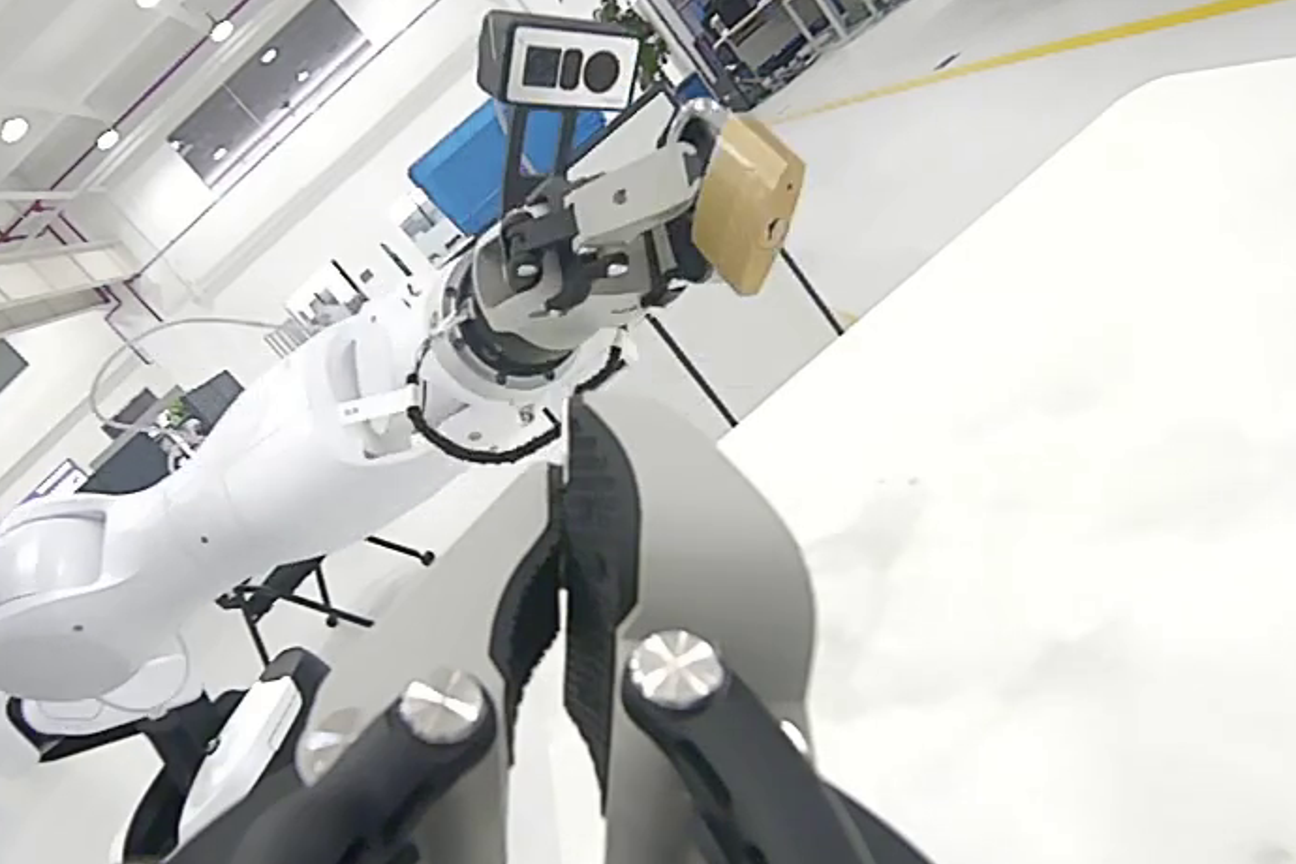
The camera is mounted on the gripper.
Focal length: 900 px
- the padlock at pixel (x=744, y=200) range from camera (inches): 10.9
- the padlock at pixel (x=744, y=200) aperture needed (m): 0.031
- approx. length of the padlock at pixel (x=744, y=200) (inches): 1.8
